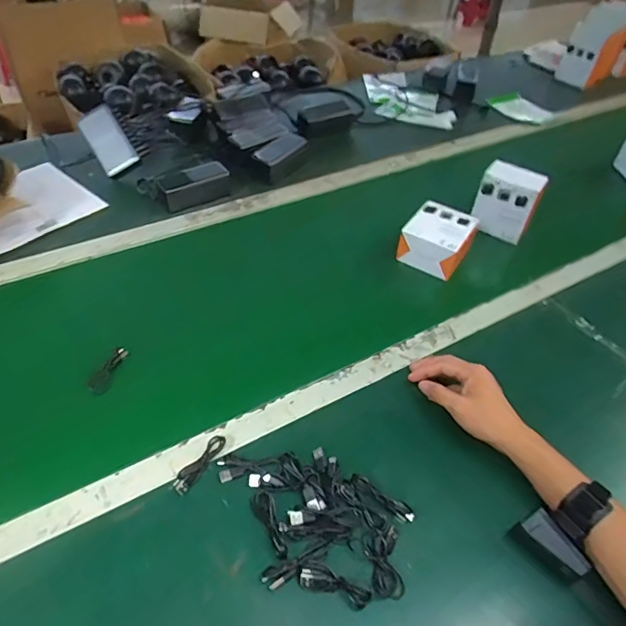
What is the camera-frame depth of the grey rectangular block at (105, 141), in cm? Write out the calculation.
Edges: (90, 112), (126, 169)
Real span across the view: about 13.5 cm
Apparent span = sqrt((126 - 90)^2 + (169 - 112)^2) = 67 px
Focal length: about 490 px
Distance from the camera = focal length * real span / apparent span = 490 * 13.5 / 67 = 98.7 cm
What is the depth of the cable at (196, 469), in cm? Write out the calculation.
Edges: (223, 436), (175, 491)
Real span across the view: about 8.5 cm
Apparent span = sqrt((223 - 175)^2 + (491 - 436)^2) = 73 px
Distance from the camera = focal length * real span / apparent span = 490 * 8.5 / 73 = 57.1 cm
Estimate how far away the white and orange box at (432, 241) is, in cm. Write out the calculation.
Edges: (450, 207), (422, 272)
Real span across the view: about 12.7 cm
Apparent span = sqrt((450 - 422)^2 + (272 - 207)^2) = 71 px
Distance from the camera = focal length * real span / apparent span = 490 * 12.7 / 71 = 87.6 cm
